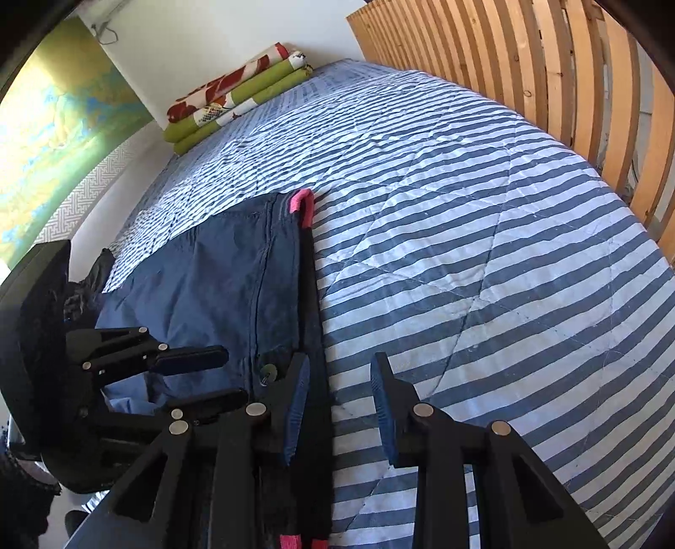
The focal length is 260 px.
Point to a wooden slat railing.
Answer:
[548, 85]

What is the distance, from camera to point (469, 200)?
184 mm

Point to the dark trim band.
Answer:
(312, 295)

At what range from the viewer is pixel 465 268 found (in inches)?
6.19

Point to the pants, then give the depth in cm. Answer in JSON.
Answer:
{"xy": [220, 287], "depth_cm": 23.6}

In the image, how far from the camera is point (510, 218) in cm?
16.1

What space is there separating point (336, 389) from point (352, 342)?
0.102 feet

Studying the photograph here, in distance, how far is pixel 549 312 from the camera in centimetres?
11.8

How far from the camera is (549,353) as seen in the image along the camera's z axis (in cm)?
10.7

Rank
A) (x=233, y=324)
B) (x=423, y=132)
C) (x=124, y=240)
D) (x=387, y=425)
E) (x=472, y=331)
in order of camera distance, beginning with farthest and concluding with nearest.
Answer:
(x=124, y=240) > (x=423, y=132) > (x=233, y=324) > (x=472, y=331) > (x=387, y=425)

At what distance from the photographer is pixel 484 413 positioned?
0.359 feet

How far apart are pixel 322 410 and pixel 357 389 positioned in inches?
0.97

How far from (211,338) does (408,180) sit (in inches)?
9.09

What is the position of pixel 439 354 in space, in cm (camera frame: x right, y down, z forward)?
(5.7, 3.7, 13.7)

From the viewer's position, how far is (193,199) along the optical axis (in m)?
0.437

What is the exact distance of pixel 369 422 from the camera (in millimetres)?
133

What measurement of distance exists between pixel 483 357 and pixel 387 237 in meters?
0.114

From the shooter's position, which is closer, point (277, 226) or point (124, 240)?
point (277, 226)

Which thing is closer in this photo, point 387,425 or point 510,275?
point 387,425

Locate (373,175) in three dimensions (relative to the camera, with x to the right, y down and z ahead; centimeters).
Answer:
(3.5, -11.6, 24.5)

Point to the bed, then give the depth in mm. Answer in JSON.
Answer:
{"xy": [484, 262], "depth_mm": 153}
